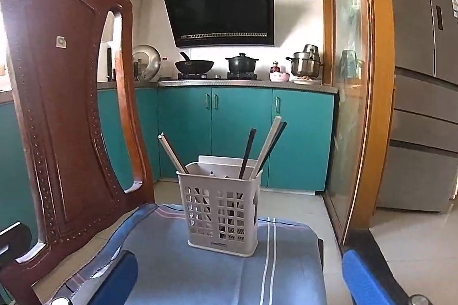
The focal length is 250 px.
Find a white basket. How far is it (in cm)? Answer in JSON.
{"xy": [221, 207], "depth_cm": 41.7}
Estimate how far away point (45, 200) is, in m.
0.281
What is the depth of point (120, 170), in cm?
133.0
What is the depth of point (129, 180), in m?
1.430
